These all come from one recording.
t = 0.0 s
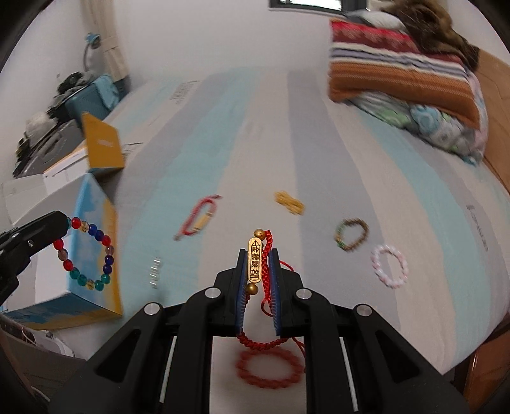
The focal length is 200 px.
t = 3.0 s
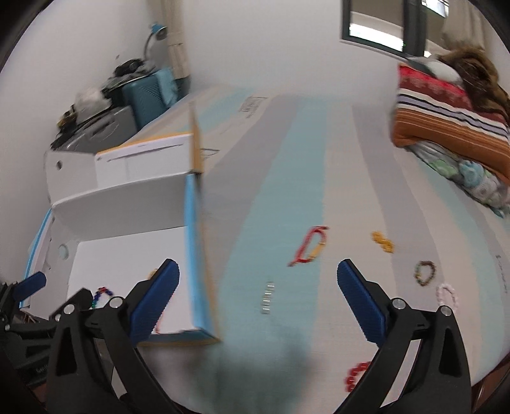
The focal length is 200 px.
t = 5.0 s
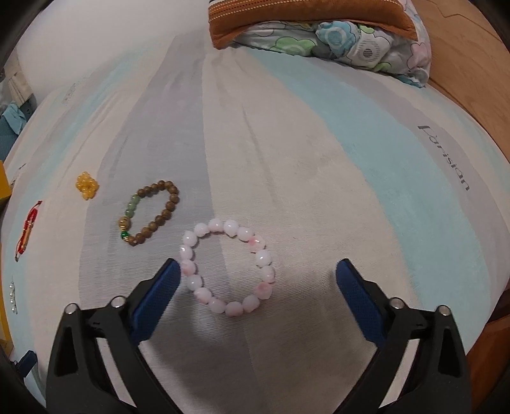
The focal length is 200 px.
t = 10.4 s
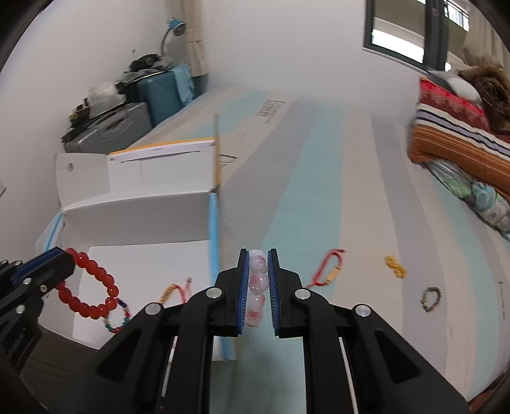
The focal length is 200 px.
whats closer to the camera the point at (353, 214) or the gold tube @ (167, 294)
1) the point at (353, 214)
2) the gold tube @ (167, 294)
2

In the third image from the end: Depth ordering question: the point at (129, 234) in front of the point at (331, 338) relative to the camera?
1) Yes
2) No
2

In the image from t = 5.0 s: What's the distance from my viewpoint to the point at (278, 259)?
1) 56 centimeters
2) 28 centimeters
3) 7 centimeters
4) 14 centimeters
4

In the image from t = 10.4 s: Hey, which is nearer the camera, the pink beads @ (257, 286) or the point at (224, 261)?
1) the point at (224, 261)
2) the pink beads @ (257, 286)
2

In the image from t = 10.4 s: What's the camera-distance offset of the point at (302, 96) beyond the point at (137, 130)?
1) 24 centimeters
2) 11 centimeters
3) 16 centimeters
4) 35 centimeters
1

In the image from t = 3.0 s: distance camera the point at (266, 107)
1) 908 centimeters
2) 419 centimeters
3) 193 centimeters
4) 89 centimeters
4

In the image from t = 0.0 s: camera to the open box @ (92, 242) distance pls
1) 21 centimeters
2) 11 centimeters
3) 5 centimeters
1

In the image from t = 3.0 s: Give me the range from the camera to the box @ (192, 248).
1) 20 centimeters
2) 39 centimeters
1

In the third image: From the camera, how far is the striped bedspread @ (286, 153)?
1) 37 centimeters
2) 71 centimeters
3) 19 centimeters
3

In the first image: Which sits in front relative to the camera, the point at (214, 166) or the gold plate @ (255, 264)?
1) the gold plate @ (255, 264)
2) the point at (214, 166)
1

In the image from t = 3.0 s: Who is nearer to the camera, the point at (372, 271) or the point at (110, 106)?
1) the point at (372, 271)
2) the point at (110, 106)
1

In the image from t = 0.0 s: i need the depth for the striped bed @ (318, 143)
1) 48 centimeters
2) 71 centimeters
1

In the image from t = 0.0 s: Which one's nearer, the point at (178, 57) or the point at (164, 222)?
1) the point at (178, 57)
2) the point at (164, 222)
2

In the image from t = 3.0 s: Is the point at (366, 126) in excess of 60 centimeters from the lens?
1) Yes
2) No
1

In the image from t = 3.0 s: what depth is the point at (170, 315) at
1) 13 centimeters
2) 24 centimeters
2

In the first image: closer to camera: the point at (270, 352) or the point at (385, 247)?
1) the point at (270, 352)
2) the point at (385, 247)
1

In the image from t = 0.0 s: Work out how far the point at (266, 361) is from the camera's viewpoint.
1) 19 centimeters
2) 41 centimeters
1

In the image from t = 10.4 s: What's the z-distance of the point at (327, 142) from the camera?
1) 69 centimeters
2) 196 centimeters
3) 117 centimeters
1

